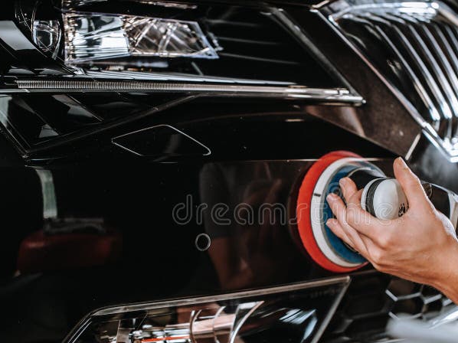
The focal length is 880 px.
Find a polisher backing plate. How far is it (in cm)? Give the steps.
Pixel: (322, 212)
Endpoints: (324, 155), (328, 270)
Size in pixels = √((328 − 324)² + (270 − 155)²) = 115 px
Physical size ≈ 14.6 cm
Distance from the camera = focal length × physical size ÷ size in pixels = 880 × 14.6 ÷ 115 = 111.7 cm
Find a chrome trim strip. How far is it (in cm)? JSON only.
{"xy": [175, 88], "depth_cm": 106.0}
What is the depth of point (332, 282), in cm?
115.6
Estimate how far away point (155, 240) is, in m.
1.04
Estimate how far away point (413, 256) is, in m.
1.04
